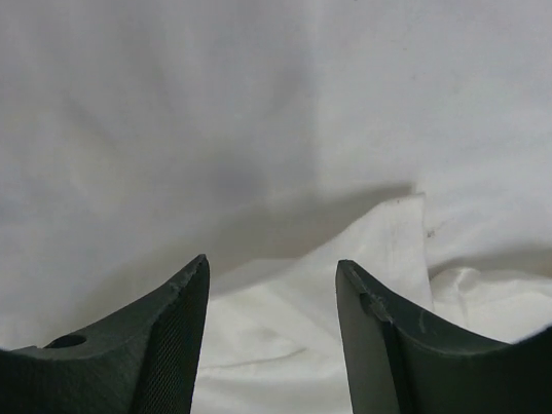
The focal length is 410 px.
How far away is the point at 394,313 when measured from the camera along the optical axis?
8.9 centimetres

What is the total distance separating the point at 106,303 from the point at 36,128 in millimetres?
90

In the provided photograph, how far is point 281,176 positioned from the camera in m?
0.191

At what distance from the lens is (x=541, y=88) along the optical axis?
0.193 meters

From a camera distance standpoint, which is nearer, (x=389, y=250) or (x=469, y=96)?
(x=469, y=96)

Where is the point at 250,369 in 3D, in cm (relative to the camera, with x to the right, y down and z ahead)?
(-1.5, 9.7, 23.8)

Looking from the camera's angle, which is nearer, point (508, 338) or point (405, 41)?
point (405, 41)

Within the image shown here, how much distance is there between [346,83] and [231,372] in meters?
0.173

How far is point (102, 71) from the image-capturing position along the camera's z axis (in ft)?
0.534

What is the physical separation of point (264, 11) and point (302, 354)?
185 mm

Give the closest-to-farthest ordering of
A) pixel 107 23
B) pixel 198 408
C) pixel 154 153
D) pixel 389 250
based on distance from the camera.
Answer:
pixel 107 23 < pixel 154 153 < pixel 389 250 < pixel 198 408

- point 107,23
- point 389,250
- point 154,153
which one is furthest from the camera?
point 389,250

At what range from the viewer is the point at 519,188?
0.213 m

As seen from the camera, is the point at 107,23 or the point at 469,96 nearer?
the point at 107,23

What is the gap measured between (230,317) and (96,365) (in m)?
0.170

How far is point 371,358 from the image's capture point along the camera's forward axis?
0.093 metres

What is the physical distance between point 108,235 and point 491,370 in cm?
17.9

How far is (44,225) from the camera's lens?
0.605 ft

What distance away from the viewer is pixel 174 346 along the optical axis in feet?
0.308

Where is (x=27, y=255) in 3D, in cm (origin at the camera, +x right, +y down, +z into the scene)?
(-11.6, 2.3, 18.9)

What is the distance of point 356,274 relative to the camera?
120mm

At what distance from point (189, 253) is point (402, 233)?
109mm

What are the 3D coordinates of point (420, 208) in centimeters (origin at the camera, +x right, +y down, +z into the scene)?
(7.5, 0.1, 20.6)
